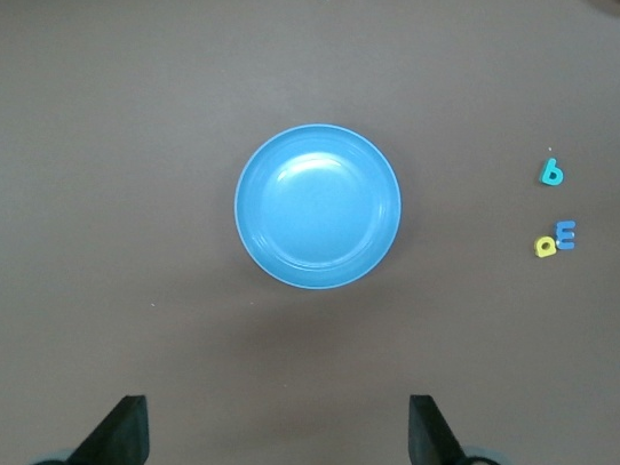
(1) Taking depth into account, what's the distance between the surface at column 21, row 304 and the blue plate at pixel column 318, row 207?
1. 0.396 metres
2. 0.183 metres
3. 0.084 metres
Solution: 1. 0.396 metres
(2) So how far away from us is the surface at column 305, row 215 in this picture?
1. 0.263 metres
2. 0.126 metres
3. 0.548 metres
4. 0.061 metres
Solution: 3. 0.548 metres
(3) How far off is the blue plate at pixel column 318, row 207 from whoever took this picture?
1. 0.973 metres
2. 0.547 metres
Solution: 2. 0.547 metres
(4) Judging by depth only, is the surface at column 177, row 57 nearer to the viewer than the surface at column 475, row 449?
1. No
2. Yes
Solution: 2. Yes
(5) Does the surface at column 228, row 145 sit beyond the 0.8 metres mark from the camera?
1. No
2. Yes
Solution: 1. No
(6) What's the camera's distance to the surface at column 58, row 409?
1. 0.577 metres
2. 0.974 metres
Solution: 1. 0.577 metres
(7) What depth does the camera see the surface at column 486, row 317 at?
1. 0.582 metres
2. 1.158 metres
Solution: 1. 0.582 metres
